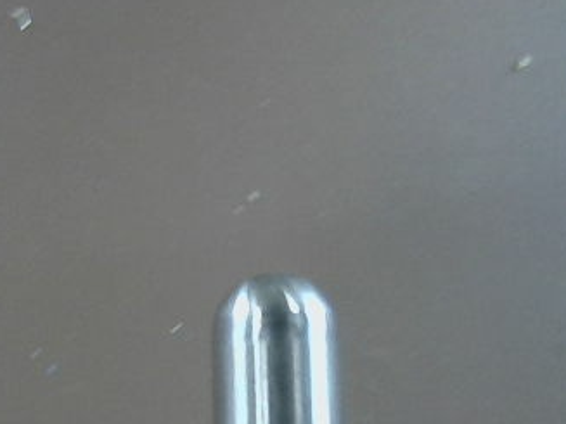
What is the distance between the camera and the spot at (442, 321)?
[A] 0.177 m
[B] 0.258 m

[B]

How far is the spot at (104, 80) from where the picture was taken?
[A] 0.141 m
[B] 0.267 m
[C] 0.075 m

[B]

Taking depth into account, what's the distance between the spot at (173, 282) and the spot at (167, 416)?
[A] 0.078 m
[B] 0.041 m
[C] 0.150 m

[B]

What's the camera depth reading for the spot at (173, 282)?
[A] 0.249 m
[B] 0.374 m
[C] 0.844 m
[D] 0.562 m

[A]

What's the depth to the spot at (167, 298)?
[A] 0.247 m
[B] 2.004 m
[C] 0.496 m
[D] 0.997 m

[A]

